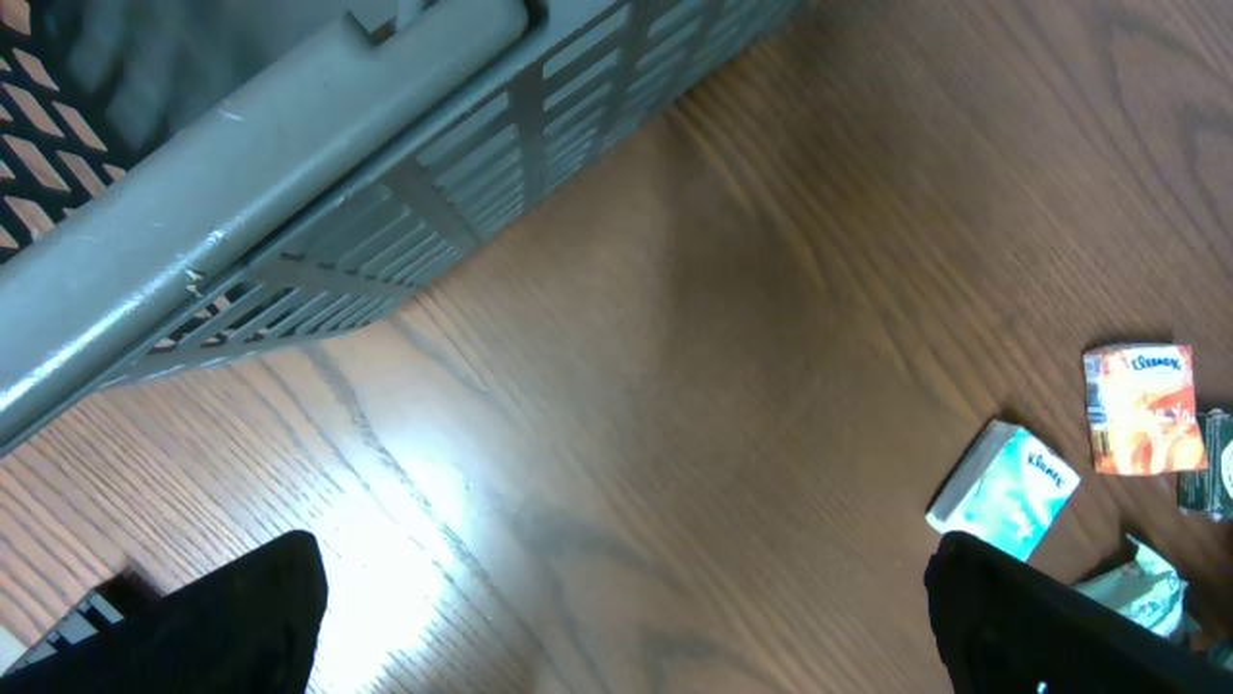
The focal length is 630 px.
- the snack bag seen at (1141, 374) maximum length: 7.4 centimetres
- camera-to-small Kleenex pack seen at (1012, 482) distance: 34.7 centimetres
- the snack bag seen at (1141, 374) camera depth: 35.3 centimetres
